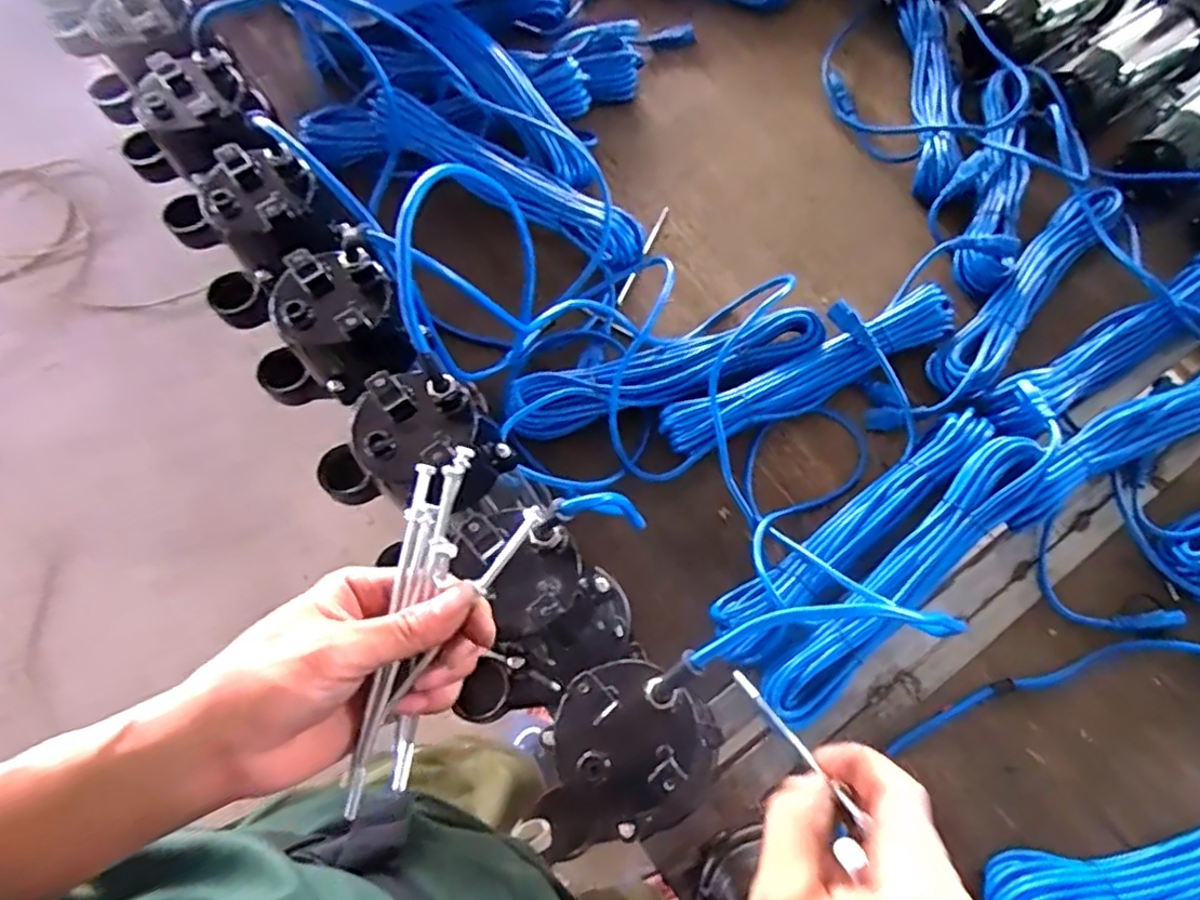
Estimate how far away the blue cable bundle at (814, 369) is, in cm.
70.4
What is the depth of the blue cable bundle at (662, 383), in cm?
69.3
